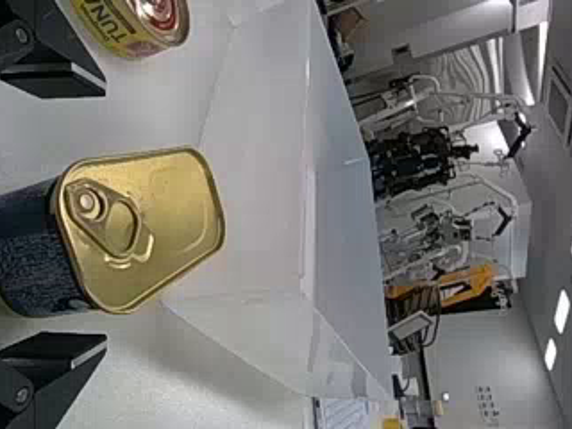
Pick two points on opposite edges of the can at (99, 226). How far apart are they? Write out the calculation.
Actual size ≈ 5.4 cm
Endpoints: (74, 166), (133, 307)
Size in the image = √((133 - 74)² + (307 - 166)²) = 153 px
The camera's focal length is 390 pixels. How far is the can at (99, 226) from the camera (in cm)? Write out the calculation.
Distance = focal length · actual size / size in the image = 390 · 5.4 / 153 = 13.8 cm
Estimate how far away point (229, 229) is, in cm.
22.8
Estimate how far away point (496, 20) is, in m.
4.34
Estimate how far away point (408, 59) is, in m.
4.73
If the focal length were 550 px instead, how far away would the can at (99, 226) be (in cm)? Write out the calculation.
Distance = focal length · actual size / size in the image = 550 · 5.4 / 153 = 19.4 cm
